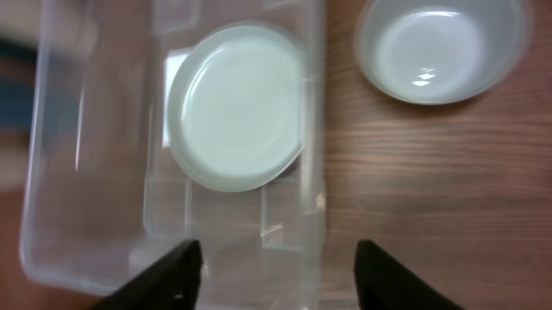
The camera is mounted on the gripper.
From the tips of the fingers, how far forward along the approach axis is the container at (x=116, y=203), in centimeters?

21 centimeters

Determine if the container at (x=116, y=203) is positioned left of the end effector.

yes

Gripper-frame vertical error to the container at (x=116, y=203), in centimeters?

down by 12 centimeters

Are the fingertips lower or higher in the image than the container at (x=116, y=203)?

lower

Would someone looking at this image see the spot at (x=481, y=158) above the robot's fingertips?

yes

